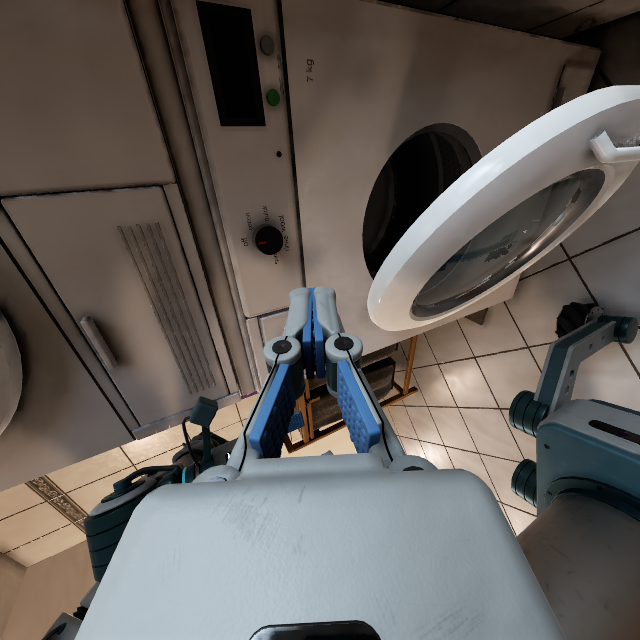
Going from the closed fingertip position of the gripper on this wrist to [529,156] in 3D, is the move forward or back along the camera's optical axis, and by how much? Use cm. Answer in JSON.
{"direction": "forward", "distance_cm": 10.6}

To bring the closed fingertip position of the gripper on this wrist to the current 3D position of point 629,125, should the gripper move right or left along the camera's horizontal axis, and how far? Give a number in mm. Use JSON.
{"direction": "right", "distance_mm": 312}

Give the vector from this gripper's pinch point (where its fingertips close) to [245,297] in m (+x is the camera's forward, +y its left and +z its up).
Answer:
(0.276, 0.116, 0.036)

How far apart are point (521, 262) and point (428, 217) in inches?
14.10

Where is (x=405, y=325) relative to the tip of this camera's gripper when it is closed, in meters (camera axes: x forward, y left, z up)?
(0.365, -0.169, -0.011)

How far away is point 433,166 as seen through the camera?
27.52 inches

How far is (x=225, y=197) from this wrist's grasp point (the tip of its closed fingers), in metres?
0.286

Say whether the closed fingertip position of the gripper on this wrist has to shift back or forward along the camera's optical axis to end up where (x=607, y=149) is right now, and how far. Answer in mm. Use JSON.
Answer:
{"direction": "forward", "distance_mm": 111}

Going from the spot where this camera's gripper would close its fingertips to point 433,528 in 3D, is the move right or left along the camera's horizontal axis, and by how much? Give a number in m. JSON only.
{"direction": "right", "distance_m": 0.023}

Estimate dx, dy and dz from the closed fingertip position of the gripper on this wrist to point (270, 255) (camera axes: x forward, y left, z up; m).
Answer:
(0.264, 0.073, 0.100)

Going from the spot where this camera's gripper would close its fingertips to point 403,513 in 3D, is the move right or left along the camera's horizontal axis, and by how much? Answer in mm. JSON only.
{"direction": "right", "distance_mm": 18}

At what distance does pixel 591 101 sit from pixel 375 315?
31.0cm

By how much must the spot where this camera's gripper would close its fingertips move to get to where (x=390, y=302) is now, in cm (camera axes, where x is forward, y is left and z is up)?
(24.6, -10.8, 2.6)

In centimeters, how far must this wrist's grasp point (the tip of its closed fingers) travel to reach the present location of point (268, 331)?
33.2

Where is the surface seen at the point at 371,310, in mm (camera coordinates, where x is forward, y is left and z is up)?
(419, -84, 15)

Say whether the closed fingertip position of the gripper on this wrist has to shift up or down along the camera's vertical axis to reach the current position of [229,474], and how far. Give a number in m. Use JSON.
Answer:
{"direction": "down", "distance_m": 0.039}

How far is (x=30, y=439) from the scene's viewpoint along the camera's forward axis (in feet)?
1.203

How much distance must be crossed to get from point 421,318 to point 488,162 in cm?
30.5

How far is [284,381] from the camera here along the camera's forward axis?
9.1 cm

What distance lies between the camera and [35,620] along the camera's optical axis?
62.84 inches
